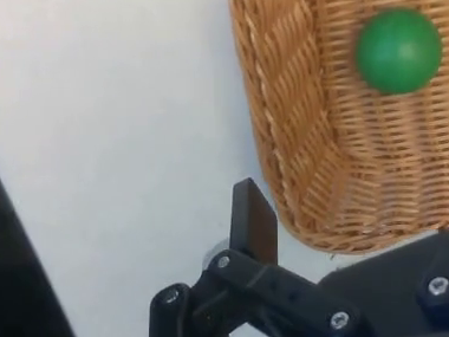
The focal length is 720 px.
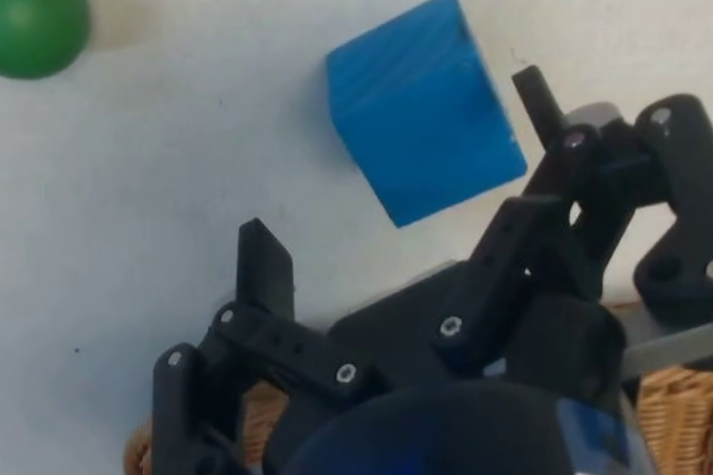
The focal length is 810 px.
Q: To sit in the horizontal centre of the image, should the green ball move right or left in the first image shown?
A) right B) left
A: B
